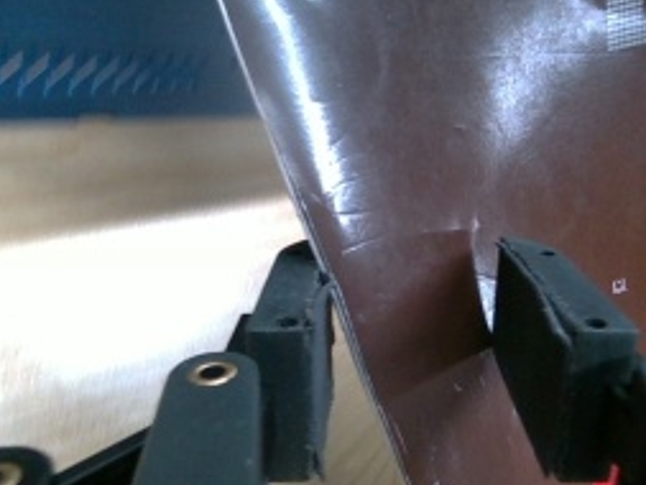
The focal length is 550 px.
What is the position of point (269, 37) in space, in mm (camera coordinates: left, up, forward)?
(8, 32, 86)

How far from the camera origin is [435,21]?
0.094 meters

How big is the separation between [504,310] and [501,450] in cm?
2.8

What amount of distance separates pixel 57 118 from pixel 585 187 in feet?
0.458

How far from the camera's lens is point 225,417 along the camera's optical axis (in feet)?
0.199

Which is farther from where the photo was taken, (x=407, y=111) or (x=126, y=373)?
(x=126, y=373)

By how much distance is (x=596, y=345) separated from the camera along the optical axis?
2.71 inches

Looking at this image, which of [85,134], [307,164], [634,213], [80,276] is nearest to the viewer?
[307,164]

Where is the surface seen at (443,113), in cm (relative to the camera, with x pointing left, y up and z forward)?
(-2.1, 2.3, 9.6)

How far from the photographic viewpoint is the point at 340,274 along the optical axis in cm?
9.3

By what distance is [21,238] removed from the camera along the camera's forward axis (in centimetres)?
13.5

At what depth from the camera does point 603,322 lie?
0.071 metres

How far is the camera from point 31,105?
5.94 inches

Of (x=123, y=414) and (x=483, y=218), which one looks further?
(x=123, y=414)

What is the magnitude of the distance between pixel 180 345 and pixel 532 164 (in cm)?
9.3

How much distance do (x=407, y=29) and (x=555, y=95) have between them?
0.033 metres

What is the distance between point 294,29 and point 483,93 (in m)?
0.036

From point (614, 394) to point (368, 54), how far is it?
0.063 meters

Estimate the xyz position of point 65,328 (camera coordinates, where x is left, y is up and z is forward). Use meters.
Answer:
(0.058, -0.019, 0.128)

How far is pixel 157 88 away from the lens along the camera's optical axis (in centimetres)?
17.1

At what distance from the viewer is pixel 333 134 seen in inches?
3.59

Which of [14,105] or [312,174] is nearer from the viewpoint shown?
[312,174]

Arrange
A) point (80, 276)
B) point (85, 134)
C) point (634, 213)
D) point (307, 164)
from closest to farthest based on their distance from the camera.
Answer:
point (307, 164), point (634, 213), point (80, 276), point (85, 134)
